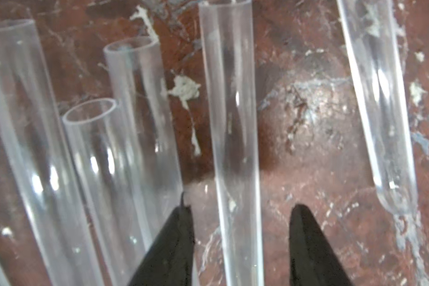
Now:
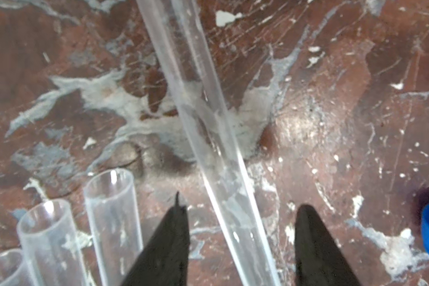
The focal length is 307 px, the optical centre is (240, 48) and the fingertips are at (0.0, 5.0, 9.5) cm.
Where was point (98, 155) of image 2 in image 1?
out of view
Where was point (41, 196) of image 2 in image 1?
[148, 30]
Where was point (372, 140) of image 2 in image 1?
out of view
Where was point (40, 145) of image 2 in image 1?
out of view
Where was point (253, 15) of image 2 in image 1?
out of view
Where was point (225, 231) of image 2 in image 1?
[355, 78]
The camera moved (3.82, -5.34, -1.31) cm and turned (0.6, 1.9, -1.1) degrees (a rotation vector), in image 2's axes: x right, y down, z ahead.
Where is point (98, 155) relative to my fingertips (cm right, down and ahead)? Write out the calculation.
In image 1: out of view, so can't triangulate
Estimated depth ≈ 10.5 cm
Right of the camera ≈ -4.9 cm
Down from the camera ≈ 3.4 cm
Offset = (right, down, depth) − fingertips = (-4.9, 3.4, 10.5) − (0.0, 5.0, 9.5) = (-4.9, -1.6, 1.0) cm
Between the fingers? no
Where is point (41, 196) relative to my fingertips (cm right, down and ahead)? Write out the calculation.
In image 1: (148, 30)
Lens distortion: small
With the camera's turn undone = (148, 30) rotated by (-0.6, -1.9, 1.1) degrees = (137, 31)
Disparity in y = 31 − 196 = -165 px
Pixels from centre = 31 − 48 = -17 px
Depth = (focal length × move down − pixels from centre × move ahead) / disparity = (307 × (-5.34) − (-17) × (-1.31)) / (-165) = (-1639.38 − 22.27) / (-165) = -1661.65 / (-165) = 10.1 cm
Right of the camera ≈ -6.6 cm
Down from the camera ≈ 4.6 cm
Offset = (right, down, depth) − fingertips = (-6.6, 4.6, 10.1) − (0.0, 5.0, 9.5) = (-6.6, -0.4, 0.6) cm
Between the fingers? no
